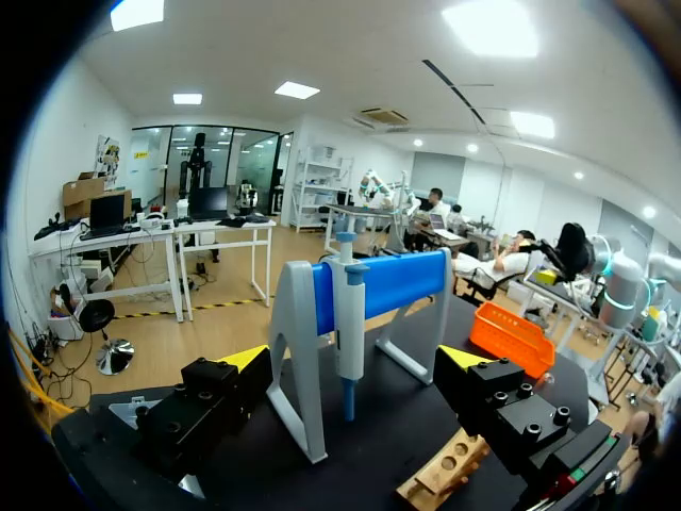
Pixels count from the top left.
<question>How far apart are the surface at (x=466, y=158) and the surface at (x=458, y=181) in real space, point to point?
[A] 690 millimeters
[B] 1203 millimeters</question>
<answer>[A] 690 millimeters</answer>
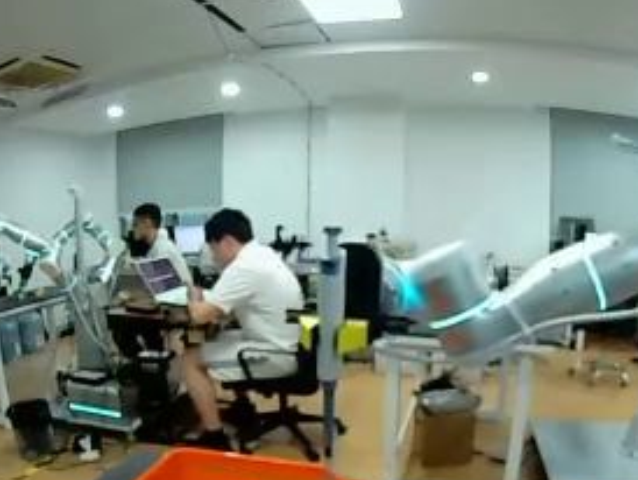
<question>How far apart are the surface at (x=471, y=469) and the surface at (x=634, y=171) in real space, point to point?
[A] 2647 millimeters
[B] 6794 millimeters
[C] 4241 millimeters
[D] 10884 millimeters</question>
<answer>[C] 4241 millimeters</answer>
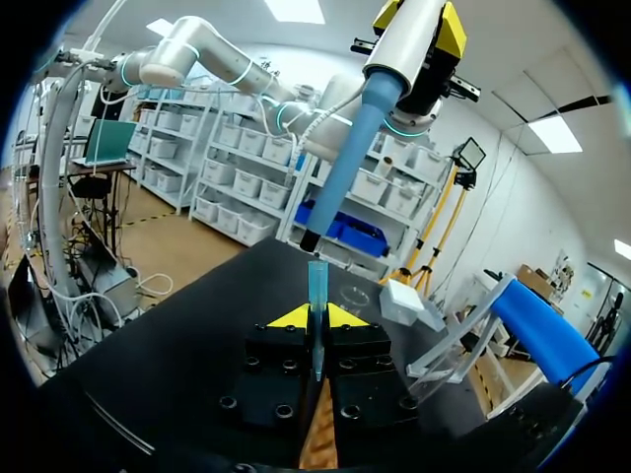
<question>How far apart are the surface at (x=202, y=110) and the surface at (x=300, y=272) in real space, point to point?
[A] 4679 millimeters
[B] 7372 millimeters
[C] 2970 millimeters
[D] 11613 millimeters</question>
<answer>[C] 2970 millimeters</answer>
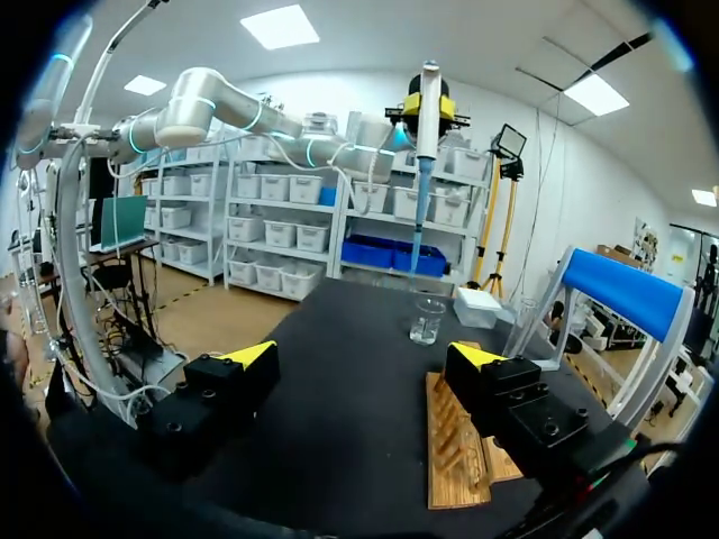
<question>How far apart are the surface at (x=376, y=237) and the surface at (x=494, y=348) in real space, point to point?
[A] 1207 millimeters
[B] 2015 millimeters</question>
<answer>[B] 2015 millimeters</answer>
